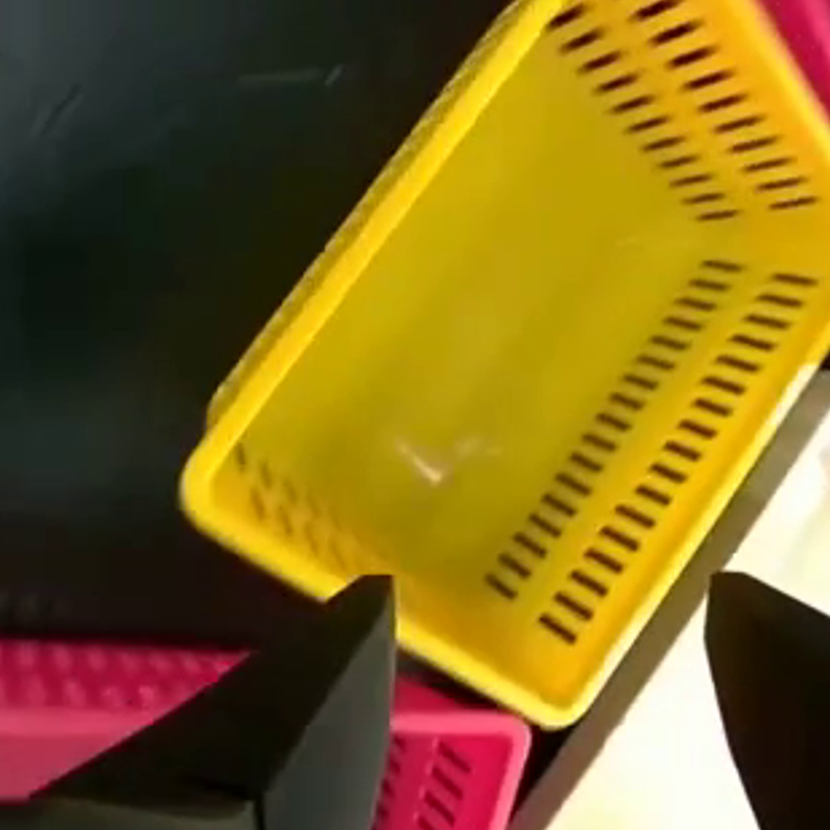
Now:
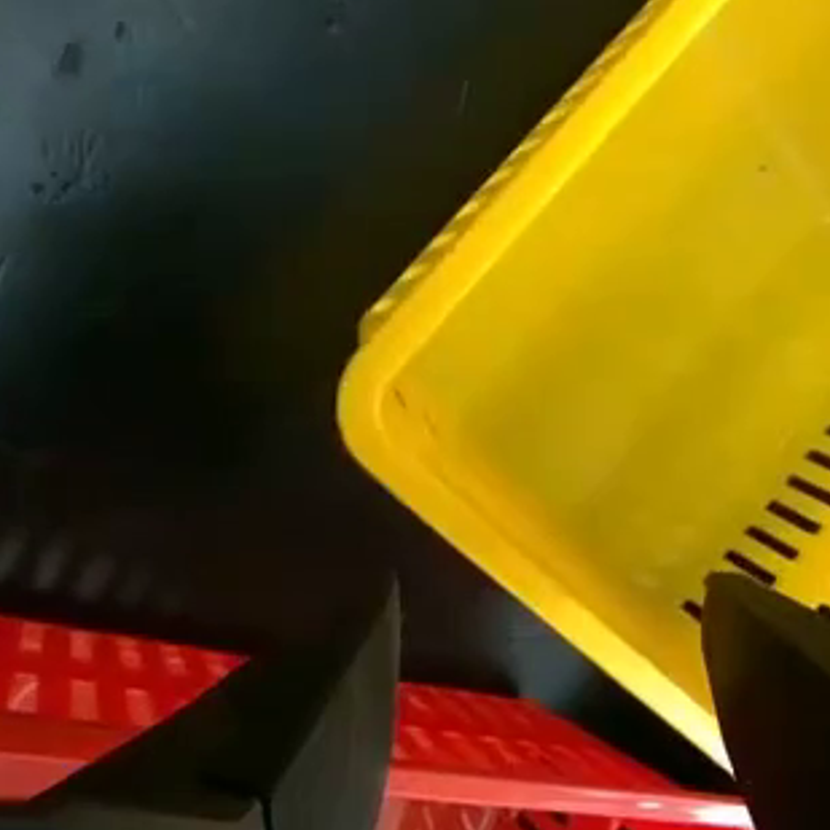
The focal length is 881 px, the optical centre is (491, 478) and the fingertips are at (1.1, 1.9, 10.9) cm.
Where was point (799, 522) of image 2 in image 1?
[564, 508]
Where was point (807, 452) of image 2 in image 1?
[570, 454]
